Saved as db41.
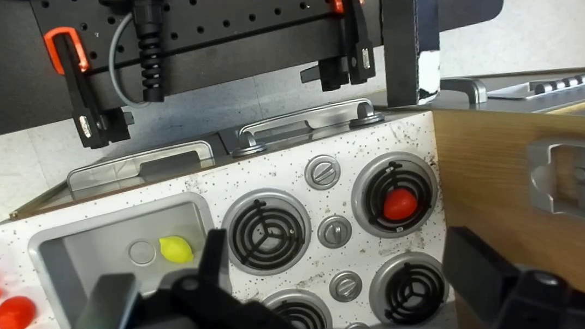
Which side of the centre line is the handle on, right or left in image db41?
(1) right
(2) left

(2) left

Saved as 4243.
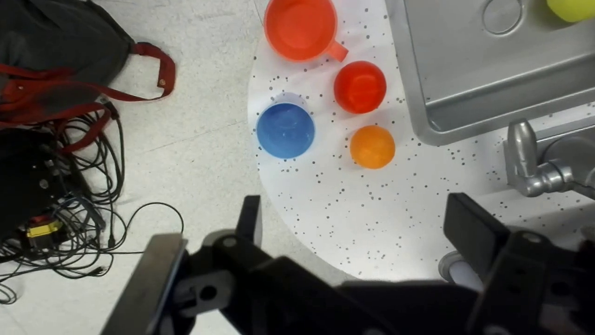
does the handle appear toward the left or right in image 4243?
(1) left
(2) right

(2) right

